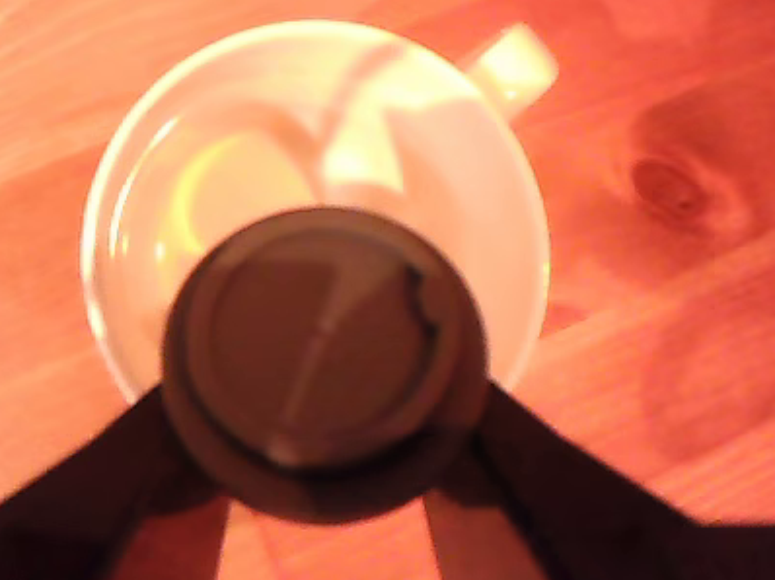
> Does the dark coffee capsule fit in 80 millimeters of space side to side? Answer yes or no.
yes
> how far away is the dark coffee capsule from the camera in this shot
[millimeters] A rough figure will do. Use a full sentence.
The camera sees the dark coffee capsule at a depth of 94 millimeters.
